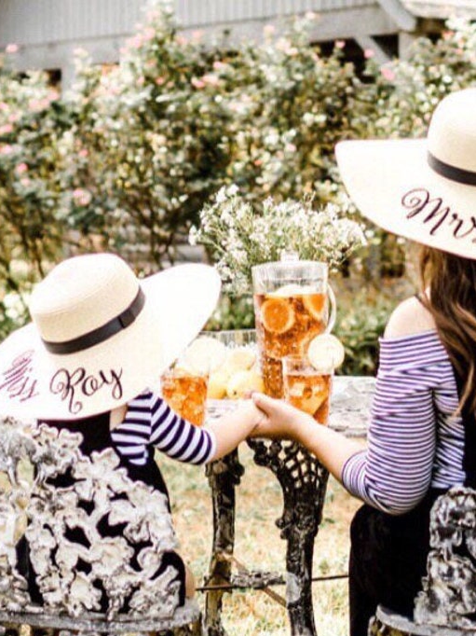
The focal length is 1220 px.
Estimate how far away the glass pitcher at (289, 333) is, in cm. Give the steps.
Opposite edges: (269, 262), (281, 398)
Real size ≈ 35.8 cm
Size in pixels = √((281 − 269)² + (398 − 262)²) = 137 px
Depth = focal length × real size ÷ size in pixels = 1220 × 35.8 ÷ 137 = 318.8 cm
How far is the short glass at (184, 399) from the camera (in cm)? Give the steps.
Opposite edges: (176, 364), (201, 426)
Real size ≈ 17.0 cm
Size in pixels = √((201 − 176)² + (426 − 364)²) = 67 px
Depth = focal length × real size ÷ size in pixels = 1220 × 17.0 ÷ 67 = 309.6 cm
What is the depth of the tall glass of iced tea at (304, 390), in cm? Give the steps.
Opposite edges: (284, 358), (326, 424)
Real size ≈ 19.8 cm
Size in pixels = √((326 − 284)² + (424 − 358)²) = 78 px
Depth = focal length × real size ÷ size in pixels = 1220 × 19.8 ÷ 78 = 309.7 cm
